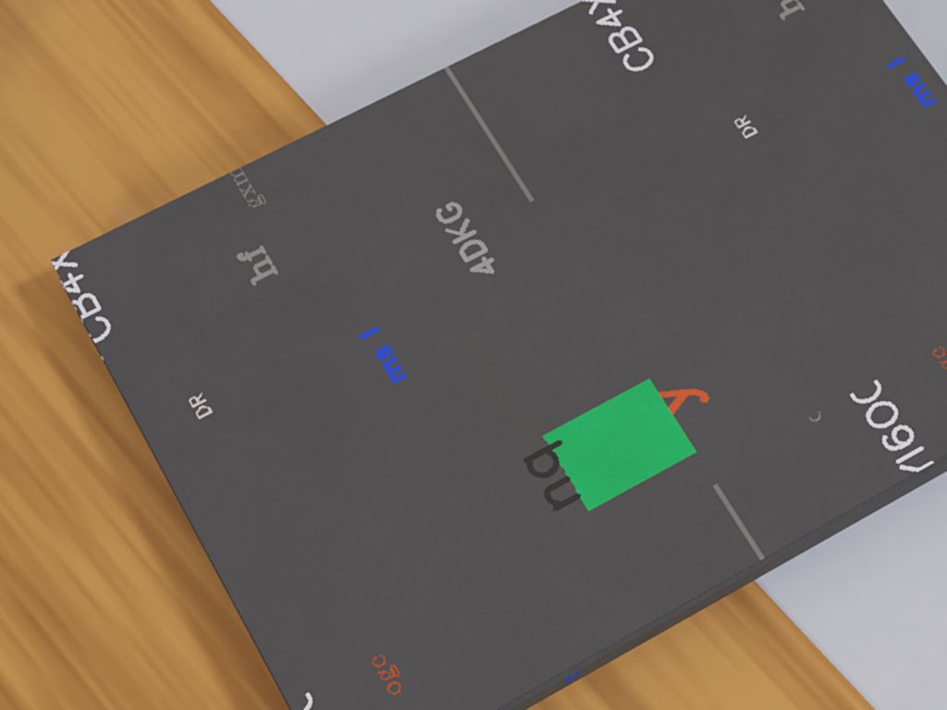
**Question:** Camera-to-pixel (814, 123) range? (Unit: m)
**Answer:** about 0.393 meters

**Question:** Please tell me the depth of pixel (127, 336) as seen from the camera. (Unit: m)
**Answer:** about 0.374 meters

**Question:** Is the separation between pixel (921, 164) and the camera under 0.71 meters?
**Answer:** yes

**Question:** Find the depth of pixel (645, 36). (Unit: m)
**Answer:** about 0.400 meters

